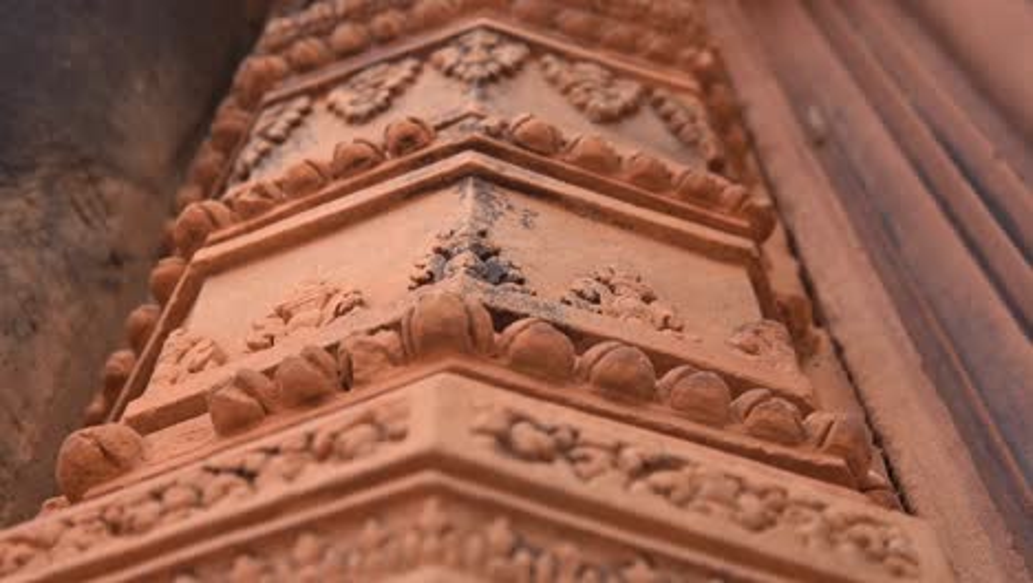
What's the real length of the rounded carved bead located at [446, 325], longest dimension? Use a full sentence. Tip to tip, the rounded carved bead located at [446, 325] measures about 41 millimeters.
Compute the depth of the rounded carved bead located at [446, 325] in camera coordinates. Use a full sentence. The distance from the camera to the rounded carved bead located at [446, 325] comes out to 945 millimeters.
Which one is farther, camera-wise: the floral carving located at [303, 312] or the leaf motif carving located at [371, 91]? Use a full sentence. Of the floral carving located at [303, 312] and the leaf motif carving located at [371, 91], the more distant from the viewpoint is the leaf motif carving.
